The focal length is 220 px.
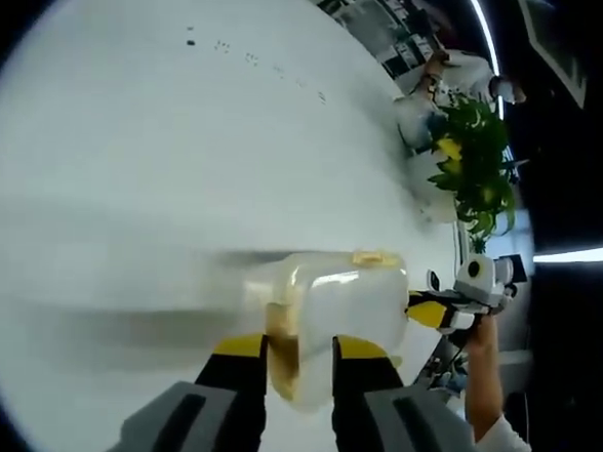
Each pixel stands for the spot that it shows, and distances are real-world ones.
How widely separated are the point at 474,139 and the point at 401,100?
347 millimetres

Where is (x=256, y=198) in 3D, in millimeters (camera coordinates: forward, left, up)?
(195, 41, 25)

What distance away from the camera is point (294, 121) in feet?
0.814

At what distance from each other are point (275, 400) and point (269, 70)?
39.0 cm

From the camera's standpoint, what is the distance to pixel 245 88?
0.668 feet

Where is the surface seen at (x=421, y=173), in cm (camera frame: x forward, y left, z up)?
(49.8, -31.7, 14.1)

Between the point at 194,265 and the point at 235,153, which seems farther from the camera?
the point at 235,153

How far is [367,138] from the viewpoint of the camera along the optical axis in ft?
1.264

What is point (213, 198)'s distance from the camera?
16.6 centimetres

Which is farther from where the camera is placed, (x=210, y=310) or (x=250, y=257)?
(x=250, y=257)

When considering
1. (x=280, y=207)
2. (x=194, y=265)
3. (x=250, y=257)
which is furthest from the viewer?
(x=280, y=207)

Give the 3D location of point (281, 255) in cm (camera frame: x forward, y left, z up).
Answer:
(20.3, 1.9, -2.8)

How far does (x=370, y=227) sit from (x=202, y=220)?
0.252 meters

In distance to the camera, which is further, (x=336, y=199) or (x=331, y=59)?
(x=331, y=59)

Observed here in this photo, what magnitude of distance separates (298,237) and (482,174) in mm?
423

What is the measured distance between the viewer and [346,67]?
0.417 meters

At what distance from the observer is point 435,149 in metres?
0.443

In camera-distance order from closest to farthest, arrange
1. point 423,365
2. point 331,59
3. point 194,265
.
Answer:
point 194,265 < point 331,59 < point 423,365

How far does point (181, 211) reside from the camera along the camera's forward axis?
0.476 feet

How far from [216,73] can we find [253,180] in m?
0.135

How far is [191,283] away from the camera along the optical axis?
0.142 m

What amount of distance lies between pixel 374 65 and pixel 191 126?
825 millimetres

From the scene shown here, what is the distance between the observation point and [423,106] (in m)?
0.504
